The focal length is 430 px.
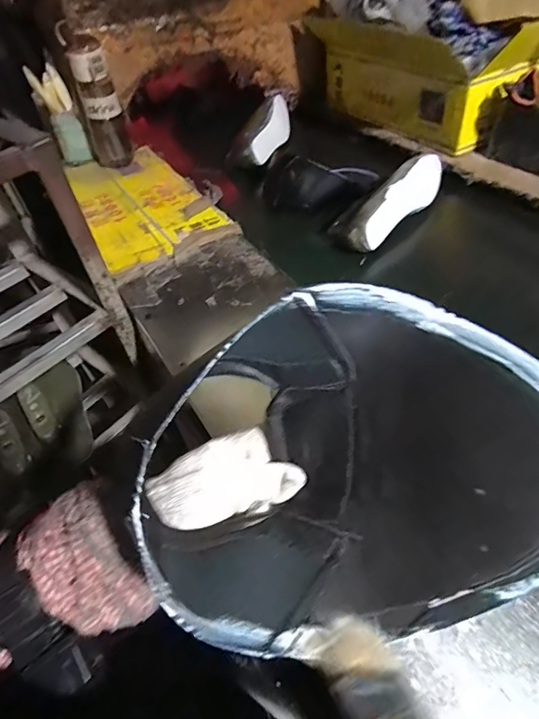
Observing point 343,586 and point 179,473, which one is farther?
point 179,473

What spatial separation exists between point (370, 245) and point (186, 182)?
0.409 metres

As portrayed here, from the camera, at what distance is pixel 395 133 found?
92.4 centimetres

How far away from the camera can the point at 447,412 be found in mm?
244

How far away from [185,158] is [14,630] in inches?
51.71

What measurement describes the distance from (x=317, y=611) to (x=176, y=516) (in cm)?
10.2

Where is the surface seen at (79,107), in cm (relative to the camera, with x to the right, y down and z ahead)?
(-38.6, -51.3, 86.6)

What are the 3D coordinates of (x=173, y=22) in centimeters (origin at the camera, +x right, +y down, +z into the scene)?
(-19.1, -67.3, 85.1)

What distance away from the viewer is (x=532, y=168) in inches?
29.73

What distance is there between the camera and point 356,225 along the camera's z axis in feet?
2.154

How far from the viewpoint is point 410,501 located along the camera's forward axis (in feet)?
0.818

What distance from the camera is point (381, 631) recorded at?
0.782 feet

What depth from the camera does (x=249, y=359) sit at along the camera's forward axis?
28.5 cm

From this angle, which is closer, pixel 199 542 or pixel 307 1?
pixel 199 542

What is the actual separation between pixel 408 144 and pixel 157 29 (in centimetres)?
55.6

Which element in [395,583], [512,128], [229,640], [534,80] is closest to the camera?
[229,640]

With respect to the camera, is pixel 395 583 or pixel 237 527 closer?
pixel 395 583

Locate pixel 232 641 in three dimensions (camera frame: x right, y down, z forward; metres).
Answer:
(-0.019, 0.142, 0.214)

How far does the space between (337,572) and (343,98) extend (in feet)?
3.678

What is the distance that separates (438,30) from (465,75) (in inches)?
3.49

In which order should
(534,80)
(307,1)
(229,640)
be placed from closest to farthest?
(229,640), (534,80), (307,1)

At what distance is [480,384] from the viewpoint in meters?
0.236

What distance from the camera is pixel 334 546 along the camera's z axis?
0.851 feet
